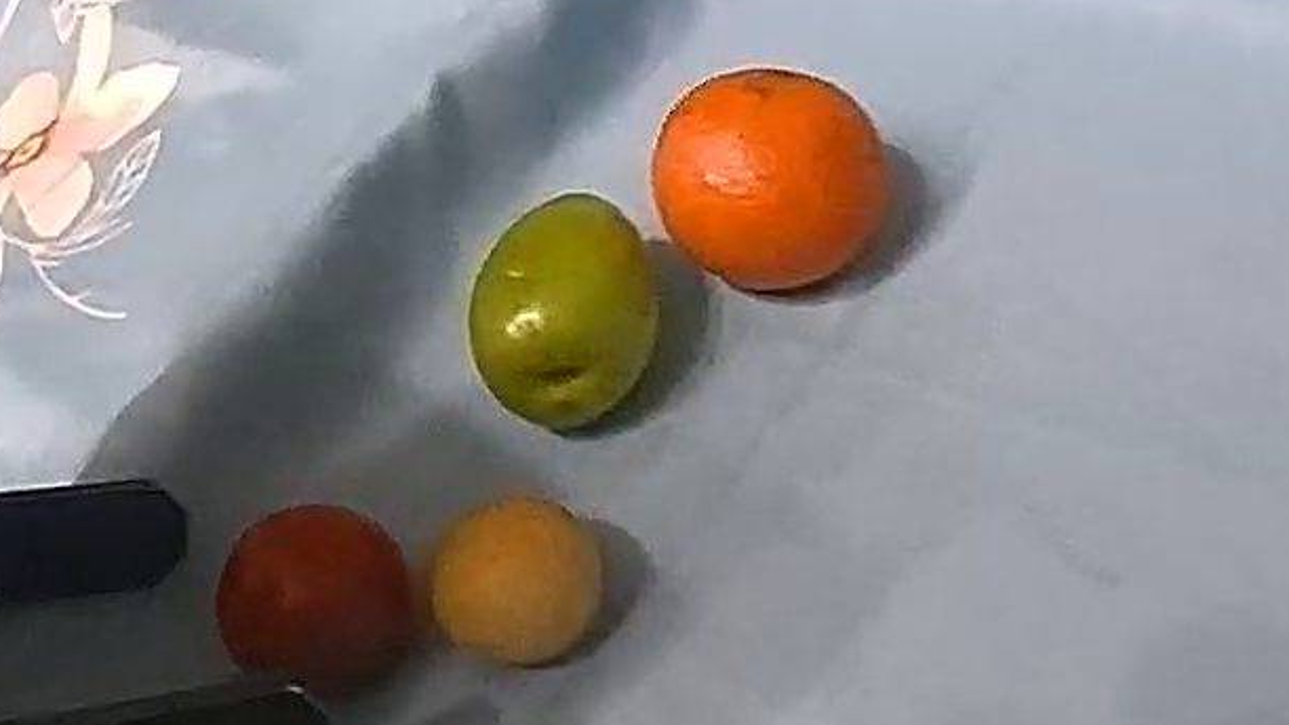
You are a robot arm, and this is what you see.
Camera distance of the green fruit located at (x=561, y=294)? (Unit: millimetres) Return JSON.

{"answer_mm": 210}

Checking: how far is the small yellow fruit located at (x=512, y=578) from my camera right now? (Unit: millimetres) Return JSON.

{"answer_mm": 191}

What gripper opening do I need for the small yellow fruit located at (x=512, y=578)? (Unit: millimetres) Return JSON.

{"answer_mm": 27}

